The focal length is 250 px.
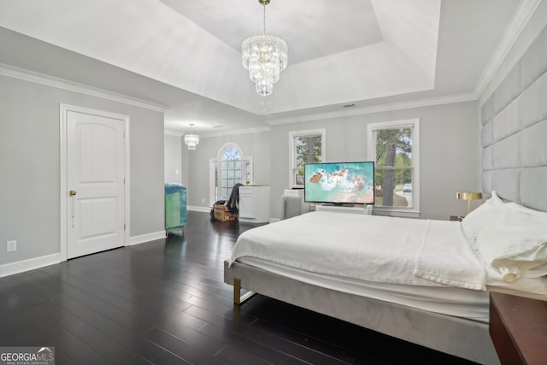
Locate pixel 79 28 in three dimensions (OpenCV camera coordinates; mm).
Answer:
(-1993, -1577, 2586)

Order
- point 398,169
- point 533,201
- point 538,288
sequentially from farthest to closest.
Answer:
point 398,169 → point 533,201 → point 538,288

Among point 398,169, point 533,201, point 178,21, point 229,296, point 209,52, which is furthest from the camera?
point 398,169

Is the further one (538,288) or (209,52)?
(209,52)

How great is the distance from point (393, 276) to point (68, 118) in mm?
4405

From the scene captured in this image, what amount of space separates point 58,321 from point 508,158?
416cm

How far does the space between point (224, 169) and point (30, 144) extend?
16.9 ft

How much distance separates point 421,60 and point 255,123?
13.7ft

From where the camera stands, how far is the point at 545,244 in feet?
3.90

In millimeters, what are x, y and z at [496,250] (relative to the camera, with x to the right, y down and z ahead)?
(1225, 371, 1388)

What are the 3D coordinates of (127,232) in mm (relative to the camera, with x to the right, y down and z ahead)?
(-2457, 850, 4254)

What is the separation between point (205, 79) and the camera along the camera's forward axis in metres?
4.08

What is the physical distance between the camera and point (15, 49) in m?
2.62

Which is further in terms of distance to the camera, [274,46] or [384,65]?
[384,65]

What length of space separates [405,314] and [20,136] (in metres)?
4.47

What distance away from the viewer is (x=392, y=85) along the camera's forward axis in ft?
13.4

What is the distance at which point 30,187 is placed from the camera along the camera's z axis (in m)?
3.21

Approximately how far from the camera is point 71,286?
2.64 metres

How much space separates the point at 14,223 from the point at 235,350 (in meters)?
3.28

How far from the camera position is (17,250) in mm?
3100

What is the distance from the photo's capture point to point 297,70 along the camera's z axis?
179 inches

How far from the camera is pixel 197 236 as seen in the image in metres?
4.88

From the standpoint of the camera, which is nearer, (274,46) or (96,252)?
(274,46)
